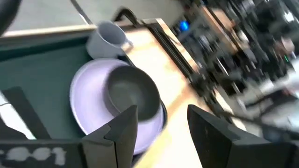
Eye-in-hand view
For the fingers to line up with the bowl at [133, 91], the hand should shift 5.9 centimeters left.
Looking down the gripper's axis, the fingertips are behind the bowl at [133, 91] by 29.2 centimeters.
